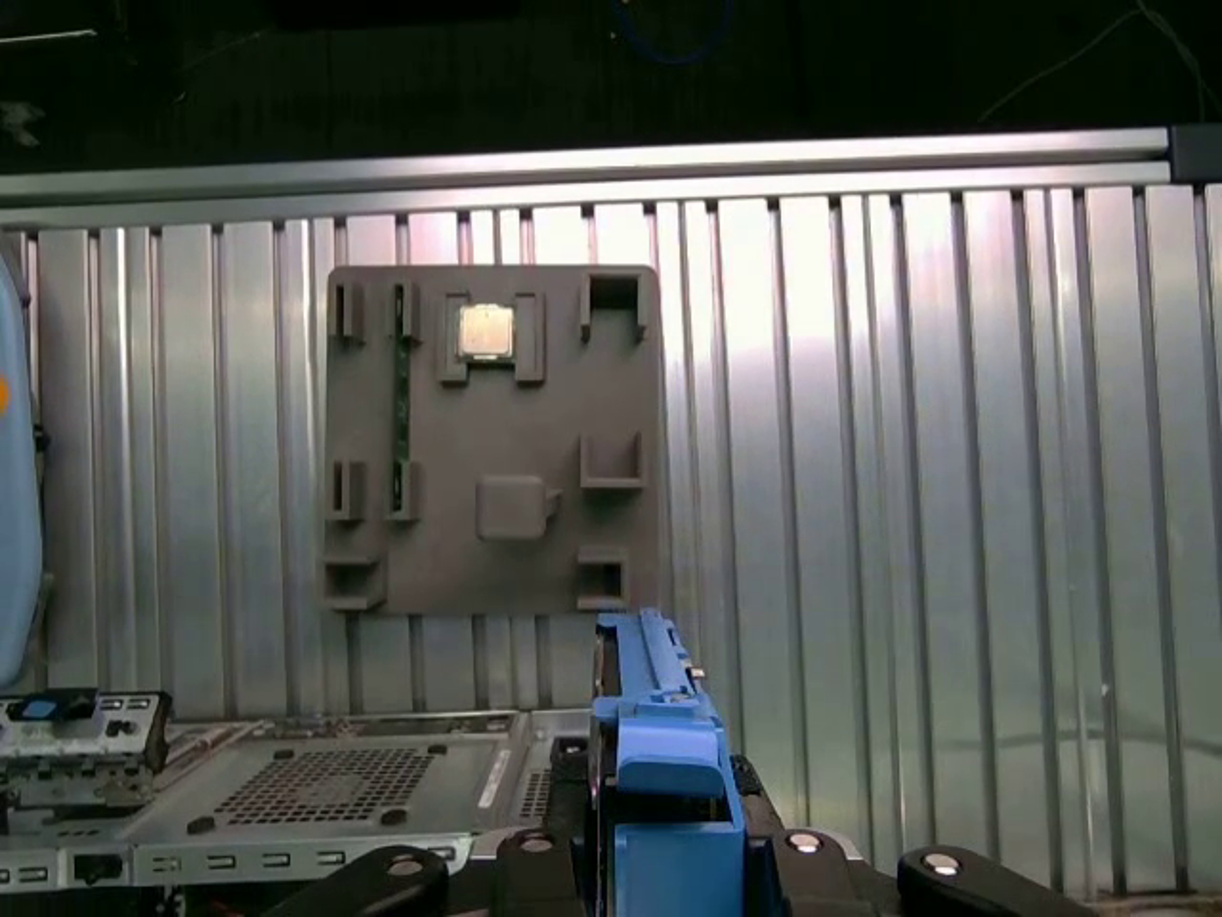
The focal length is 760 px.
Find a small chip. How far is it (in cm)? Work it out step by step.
Position in the image: (485, 323)
Opposite edges: (486, 304), (486, 360)
Apparent size = 360 - 304 = 56 px
Actual size ~ 3.4 cm
Depth = focal length * actual size / apparent size = 760 * 3.4 / 56 = 46.1 cm
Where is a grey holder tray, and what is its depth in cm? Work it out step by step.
Position in the image: (493, 392)
Opposite edges: (492, 268), (492, 612)
Apparent size = 612 - 268 = 344 px
Actual size ~ 21.3 cm
Depth = focal length * actual size / apparent size = 760 * 21.3 / 344 = 47.1 cm
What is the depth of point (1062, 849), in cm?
47.1
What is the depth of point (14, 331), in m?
0.437
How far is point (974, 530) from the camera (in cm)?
47.6
